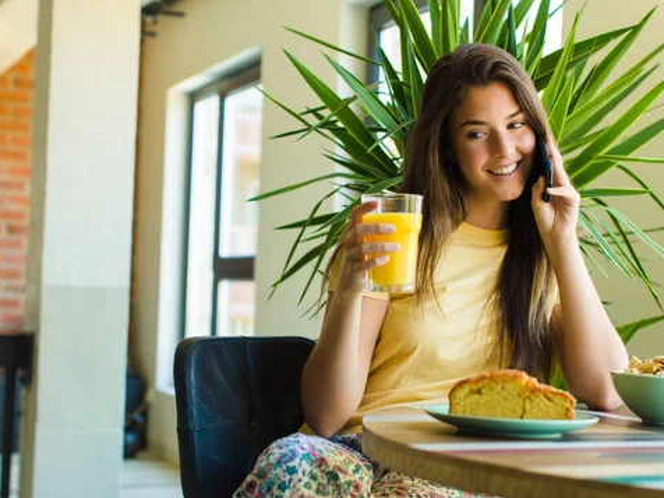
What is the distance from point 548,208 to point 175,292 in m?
4.57

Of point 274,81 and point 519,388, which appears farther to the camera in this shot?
point 274,81

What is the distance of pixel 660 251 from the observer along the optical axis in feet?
6.70

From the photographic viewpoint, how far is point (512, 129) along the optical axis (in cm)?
164

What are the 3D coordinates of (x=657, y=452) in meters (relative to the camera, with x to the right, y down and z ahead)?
(0.34, 0.21, 1.03)

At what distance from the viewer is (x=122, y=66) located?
3319 millimetres

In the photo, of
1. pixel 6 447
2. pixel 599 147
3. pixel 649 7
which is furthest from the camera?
pixel 6 447

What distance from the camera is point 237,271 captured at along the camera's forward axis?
17.5 feet

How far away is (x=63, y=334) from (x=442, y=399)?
1966 mm

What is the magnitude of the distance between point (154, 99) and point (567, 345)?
16.2 ft

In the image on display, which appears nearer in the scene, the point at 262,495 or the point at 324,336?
the point at 262,495

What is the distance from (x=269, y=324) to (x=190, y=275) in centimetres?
155

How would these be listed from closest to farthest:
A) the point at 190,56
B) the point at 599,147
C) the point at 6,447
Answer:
the point at 599,147 < the point at 6,447 < the point at 190,56

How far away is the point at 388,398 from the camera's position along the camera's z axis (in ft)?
5.24

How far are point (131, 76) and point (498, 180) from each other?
78.4 inches

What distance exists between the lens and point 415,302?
1.65 m

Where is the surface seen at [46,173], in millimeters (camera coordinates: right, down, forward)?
(-917, -242, 3210)

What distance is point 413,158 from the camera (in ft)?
5.65

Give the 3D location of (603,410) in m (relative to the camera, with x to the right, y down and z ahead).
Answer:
(0.42, 0.25, 1.52)

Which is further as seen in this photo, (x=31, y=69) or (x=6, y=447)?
(x=31, y=69)

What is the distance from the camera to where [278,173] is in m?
4.49

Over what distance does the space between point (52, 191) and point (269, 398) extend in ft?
5.74

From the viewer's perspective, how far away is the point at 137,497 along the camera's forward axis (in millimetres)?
4467
